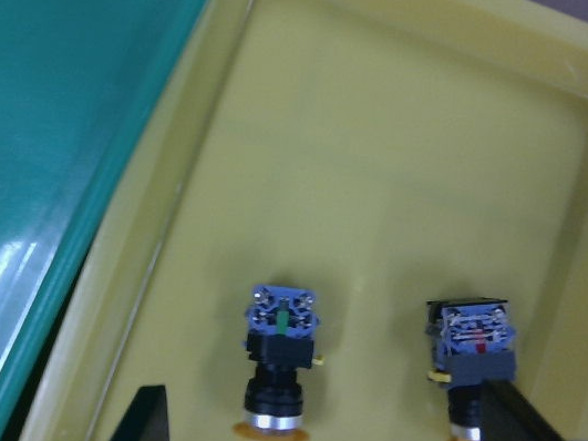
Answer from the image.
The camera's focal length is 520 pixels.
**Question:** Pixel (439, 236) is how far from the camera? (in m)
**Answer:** 0.281 meters

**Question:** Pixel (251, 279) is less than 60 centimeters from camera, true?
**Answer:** yes

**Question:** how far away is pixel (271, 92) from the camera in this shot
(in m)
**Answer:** 0.278 meters

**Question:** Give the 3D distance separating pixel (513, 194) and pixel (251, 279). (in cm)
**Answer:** 15.0 centimeters

